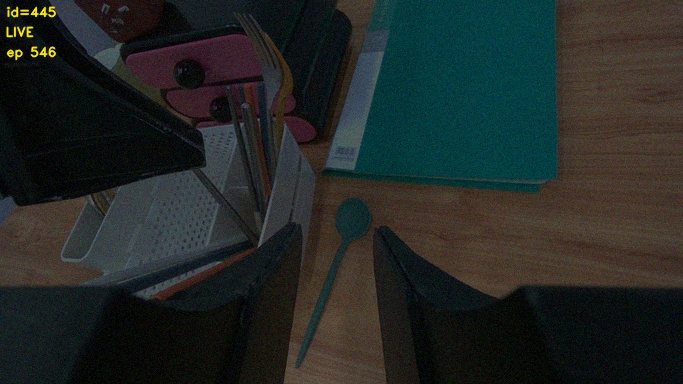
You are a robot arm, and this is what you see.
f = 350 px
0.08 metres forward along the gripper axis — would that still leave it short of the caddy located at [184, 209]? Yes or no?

yes

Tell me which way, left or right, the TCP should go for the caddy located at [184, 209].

left

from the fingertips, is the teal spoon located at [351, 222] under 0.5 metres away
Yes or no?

yes

